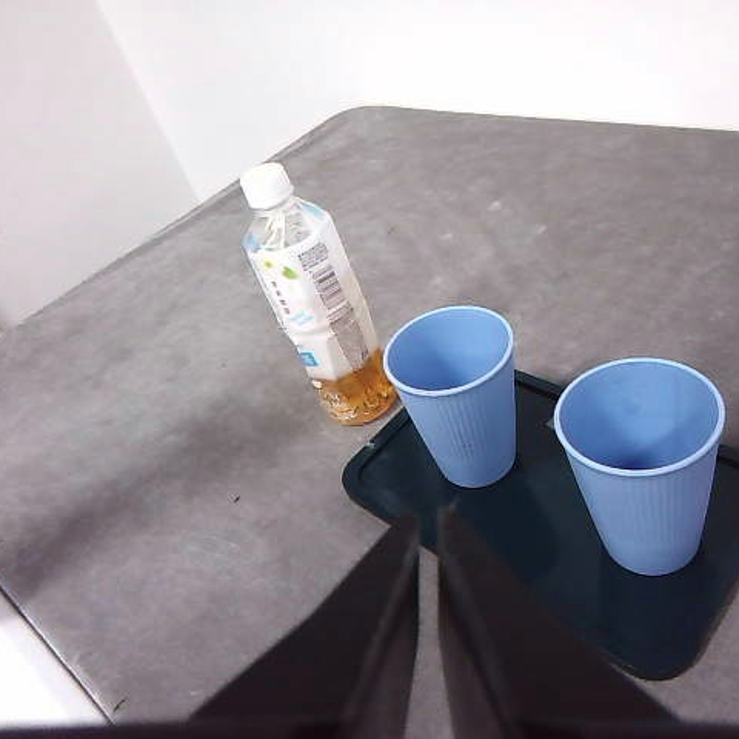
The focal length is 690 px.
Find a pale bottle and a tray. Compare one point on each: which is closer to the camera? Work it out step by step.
Pale bottle: at (316, 300), depth ≈ 46.8 cm
Tray: at (705, 615), depth ≈ 37.8 cm
Depths: 37.8 < 46.8
Answer: tray
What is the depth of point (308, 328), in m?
0.483
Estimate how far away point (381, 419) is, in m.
0.557
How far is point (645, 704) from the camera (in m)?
0.069
